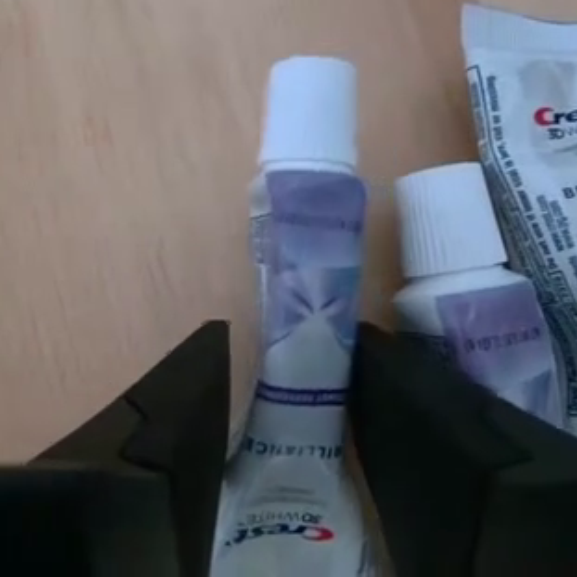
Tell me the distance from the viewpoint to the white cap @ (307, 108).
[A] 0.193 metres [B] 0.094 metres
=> B
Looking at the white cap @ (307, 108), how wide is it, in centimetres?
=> 1.5 centimetres.
